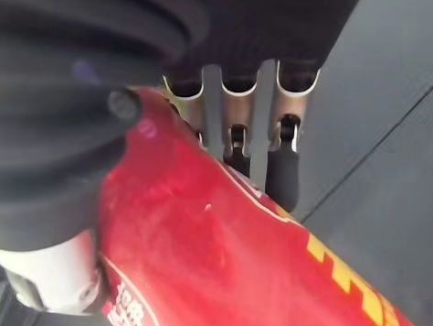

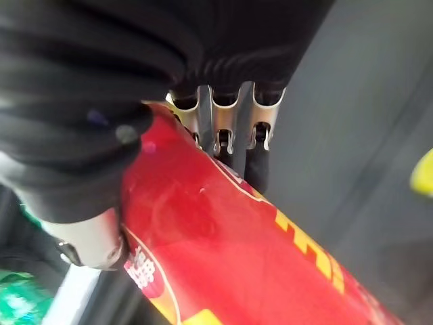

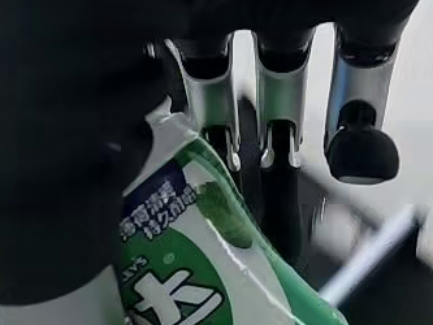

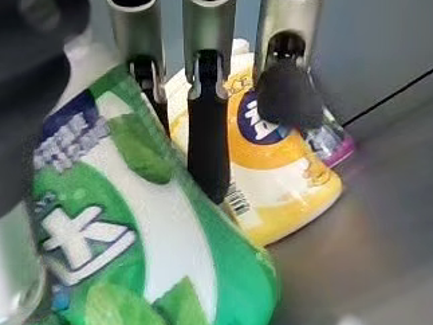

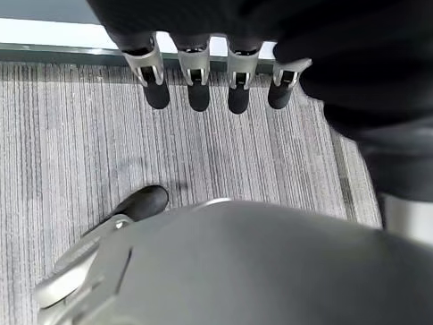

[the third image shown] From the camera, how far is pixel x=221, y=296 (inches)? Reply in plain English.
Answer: Roughly 4.0 inches from the viewpoint.
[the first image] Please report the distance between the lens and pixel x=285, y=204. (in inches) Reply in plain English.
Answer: Maybe 5.8 inches.
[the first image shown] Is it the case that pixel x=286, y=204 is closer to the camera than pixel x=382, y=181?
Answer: yes
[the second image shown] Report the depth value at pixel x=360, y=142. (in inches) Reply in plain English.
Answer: Close to 17.3 inches.
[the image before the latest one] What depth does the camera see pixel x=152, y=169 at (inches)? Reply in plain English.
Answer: 4.7 inches, roughly.
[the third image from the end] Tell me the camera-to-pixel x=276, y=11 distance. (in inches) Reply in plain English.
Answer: I'd say 3.0 inches.
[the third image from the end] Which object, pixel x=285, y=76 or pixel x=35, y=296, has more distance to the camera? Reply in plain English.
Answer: Farther: pixel x=285, y=76
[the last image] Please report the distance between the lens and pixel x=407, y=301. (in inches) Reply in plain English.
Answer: Around 2.3 inches.
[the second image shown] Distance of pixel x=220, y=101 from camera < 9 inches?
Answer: yes
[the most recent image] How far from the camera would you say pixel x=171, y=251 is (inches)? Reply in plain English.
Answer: Depth: 4.5 inches.
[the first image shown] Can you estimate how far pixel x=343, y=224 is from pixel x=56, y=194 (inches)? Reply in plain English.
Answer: Close to 13.7 inches.
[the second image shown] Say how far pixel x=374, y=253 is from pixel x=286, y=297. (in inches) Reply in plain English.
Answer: approx 18.5 inches
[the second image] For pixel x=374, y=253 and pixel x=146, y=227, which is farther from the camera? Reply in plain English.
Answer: That would be pixel x=374, y=253.
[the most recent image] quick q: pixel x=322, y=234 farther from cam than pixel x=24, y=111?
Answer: no
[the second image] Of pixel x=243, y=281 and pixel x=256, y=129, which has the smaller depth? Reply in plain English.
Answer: Pixel x=243, y=281 is in front.
